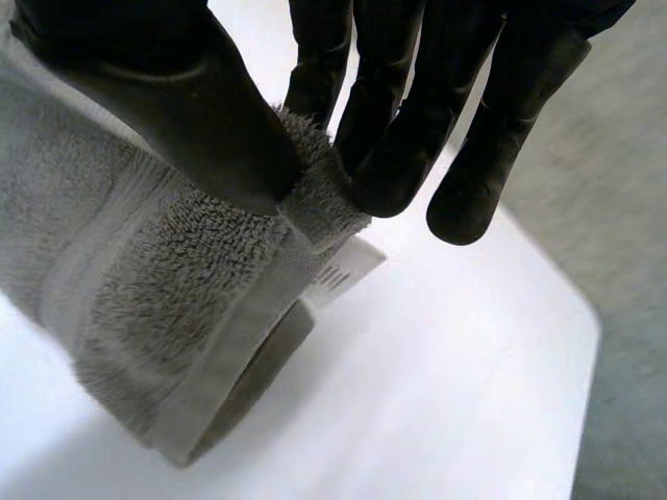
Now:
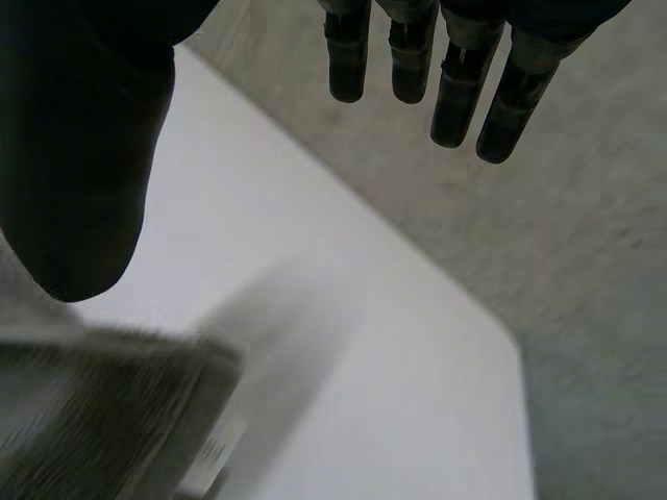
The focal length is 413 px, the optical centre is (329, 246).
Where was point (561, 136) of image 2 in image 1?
out of view
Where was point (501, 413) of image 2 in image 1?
[563, 381]
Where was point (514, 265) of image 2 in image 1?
[611, 246]
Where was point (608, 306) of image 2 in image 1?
out of view
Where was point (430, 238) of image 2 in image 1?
[527, 208]
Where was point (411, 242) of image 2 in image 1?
[506, 209]
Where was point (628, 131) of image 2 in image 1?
out of view
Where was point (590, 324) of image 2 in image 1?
out of view
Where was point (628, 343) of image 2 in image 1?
out of view
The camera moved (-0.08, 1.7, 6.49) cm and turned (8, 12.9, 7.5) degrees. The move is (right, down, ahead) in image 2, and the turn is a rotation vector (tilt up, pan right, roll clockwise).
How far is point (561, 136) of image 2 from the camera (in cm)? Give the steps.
Match in image 1: out of view, so can't triangulate
Estimated depth ≈ 52.9 cm
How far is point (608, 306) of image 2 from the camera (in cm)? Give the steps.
Match in image 1: out of view, so can't triangulate
Estimated depth ≈ 58.0 cm
